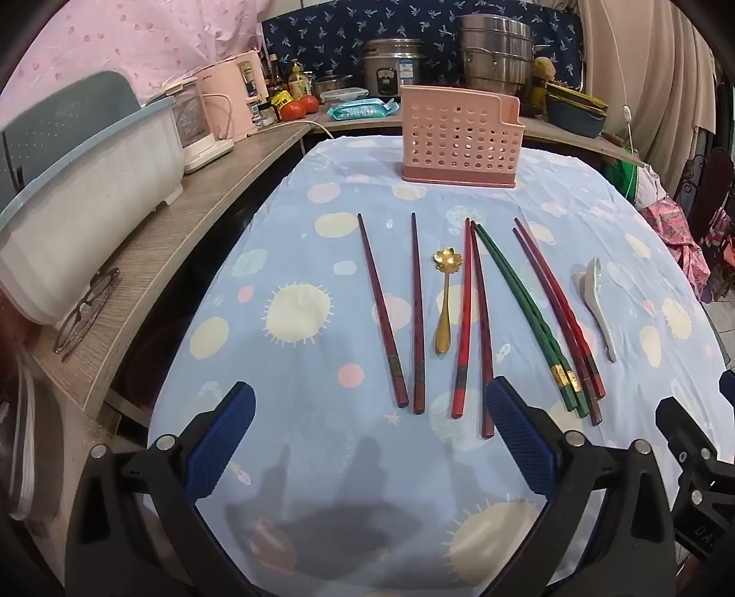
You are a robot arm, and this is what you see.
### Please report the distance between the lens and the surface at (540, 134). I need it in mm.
568 mm

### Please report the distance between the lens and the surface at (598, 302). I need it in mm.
217 mm

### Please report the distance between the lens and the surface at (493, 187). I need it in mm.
377 mm

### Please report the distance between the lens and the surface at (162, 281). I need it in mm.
241 mm

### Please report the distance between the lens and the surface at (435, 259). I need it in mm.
270 mm

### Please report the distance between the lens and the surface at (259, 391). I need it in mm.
195 mm

